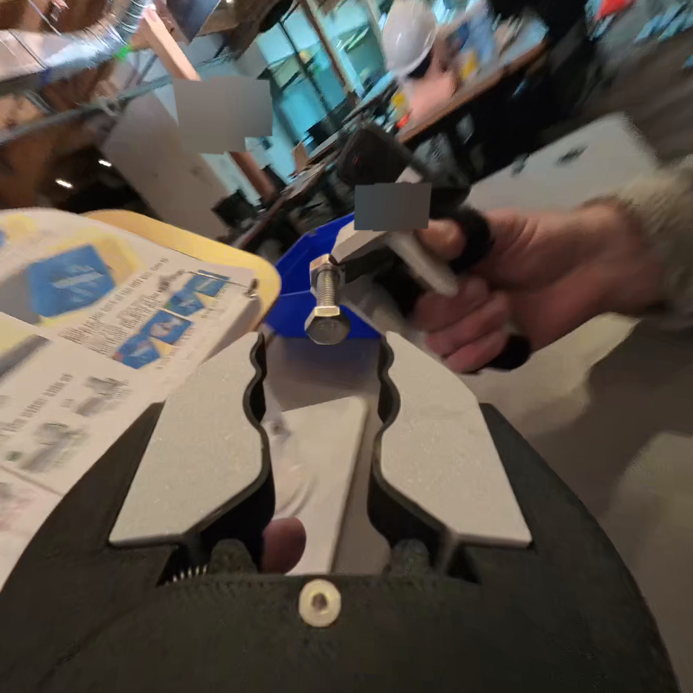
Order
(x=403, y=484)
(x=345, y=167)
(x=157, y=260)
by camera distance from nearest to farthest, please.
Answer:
(x=403, y=484) < (x=345, y=167) < (x=157, y=260)

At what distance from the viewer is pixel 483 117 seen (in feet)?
5.851

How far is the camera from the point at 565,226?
0.219 m

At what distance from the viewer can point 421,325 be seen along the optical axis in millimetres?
233

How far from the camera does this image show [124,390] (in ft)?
0.795

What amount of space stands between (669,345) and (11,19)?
18.513 ft

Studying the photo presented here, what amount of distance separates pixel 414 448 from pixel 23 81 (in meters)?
4.499

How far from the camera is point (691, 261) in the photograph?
235mm

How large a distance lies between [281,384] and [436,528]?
1.578 ft

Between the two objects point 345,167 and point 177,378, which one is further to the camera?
point 345,167

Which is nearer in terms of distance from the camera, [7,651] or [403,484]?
[7,651]

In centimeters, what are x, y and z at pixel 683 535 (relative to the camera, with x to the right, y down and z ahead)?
(17.3, 9.8, 18.5)

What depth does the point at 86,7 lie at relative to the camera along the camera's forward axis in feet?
11.687

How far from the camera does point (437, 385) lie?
3.92 inches

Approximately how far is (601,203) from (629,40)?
169.16 inches

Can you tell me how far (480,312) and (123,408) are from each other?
24.9 cm

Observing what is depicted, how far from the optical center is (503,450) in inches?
3.13

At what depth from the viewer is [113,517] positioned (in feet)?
0.194

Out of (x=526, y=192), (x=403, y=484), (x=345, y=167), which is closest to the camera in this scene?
(x=403, y=484)

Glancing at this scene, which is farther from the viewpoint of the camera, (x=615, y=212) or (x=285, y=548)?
(x=615, y=212)

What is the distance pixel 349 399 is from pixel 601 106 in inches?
123.61

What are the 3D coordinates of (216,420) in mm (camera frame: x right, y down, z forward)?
(-33, 19, 83)

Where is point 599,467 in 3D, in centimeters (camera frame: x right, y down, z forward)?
(15.9, 7.9, 22.7)
